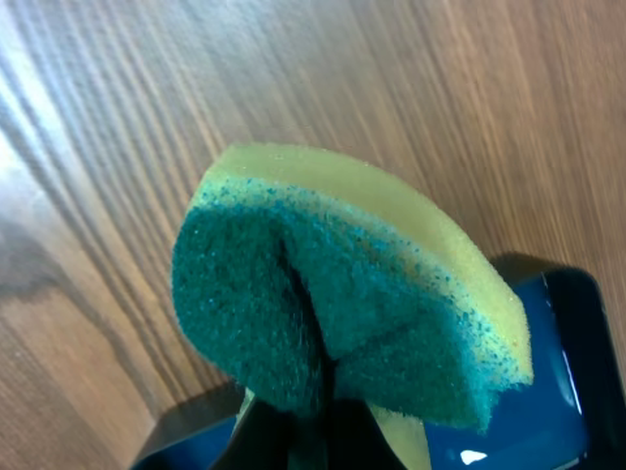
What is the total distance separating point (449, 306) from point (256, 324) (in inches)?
1.26

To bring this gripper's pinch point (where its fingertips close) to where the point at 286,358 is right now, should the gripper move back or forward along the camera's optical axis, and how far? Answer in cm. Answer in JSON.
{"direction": "back", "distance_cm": 2.3}

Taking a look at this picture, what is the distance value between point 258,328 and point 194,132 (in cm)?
16.2

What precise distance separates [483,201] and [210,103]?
156 mm

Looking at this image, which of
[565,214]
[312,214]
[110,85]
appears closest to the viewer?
[312,214]

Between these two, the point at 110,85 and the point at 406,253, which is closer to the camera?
the point at 406,253

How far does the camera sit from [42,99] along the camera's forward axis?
0.199 metres

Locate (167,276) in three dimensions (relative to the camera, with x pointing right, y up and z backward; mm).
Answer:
(-79, -22, -230)

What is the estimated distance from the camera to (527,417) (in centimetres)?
28.0

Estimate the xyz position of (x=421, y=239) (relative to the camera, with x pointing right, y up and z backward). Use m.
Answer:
(0.018, -0.001, -0.069)

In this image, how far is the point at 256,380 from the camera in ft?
0.244

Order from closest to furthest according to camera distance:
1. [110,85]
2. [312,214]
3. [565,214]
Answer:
[312,214] → [110,85] → [565,214]

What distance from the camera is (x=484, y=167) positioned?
23.3cm

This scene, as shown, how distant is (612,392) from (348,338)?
0.246 meters

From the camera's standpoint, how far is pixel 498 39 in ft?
0.703

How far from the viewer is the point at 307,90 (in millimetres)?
211

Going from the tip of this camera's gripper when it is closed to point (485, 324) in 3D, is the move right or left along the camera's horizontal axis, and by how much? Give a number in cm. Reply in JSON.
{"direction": "right", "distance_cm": 3.0}

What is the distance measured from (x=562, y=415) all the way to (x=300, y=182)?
11.95 inches

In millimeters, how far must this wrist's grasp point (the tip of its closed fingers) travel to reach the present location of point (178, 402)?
191

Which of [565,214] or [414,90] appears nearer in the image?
[414,90]

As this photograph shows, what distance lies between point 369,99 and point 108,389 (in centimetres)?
22.1

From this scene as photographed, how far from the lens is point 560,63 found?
0.221 meters

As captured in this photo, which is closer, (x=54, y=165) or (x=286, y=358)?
(x=286, y=358)

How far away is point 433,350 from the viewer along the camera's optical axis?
7.2 cm

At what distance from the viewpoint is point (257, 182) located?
0.214 feet

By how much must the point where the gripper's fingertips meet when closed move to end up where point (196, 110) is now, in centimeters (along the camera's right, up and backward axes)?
(-5.6, 9.5, -11.3)

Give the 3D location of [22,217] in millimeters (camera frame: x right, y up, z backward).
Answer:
(-148, 9, -214)
